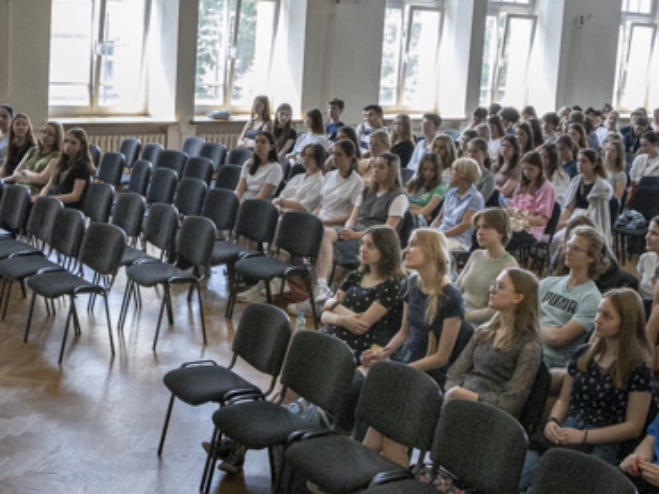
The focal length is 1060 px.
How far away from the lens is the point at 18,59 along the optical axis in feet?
37.0

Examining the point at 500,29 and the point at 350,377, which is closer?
the point at 350,377

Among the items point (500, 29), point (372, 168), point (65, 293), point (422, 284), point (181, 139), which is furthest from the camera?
point (500, 29)

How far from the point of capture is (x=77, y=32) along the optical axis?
12.1 meters

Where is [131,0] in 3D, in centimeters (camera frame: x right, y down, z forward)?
(-236, -293, 1245)

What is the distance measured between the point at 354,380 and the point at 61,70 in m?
8.42

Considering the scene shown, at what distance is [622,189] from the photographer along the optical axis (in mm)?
9858

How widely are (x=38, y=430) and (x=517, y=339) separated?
2.42 metres

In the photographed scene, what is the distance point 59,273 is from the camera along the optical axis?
6706 millimetres

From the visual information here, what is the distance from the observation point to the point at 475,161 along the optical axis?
8.44 meters

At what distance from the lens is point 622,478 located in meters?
3.57

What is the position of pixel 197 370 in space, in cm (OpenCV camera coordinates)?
(-65, 60, 522)

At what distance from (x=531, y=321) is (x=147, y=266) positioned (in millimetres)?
3129

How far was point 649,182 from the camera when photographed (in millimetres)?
10340

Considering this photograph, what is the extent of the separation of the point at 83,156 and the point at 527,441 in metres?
5.31

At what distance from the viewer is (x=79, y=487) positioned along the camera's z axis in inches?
187

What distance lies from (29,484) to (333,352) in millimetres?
1475

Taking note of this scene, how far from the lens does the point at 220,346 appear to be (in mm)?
6869

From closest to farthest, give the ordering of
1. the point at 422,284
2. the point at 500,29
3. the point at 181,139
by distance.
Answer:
the point at 422,284 → the point at 181,139 → the point at 500,29

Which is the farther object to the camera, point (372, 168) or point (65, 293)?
point (372, 168)

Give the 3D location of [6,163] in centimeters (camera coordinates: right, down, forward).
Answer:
(-280, -73, 907)

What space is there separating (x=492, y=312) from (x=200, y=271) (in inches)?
89.6

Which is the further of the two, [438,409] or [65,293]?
[65,293]
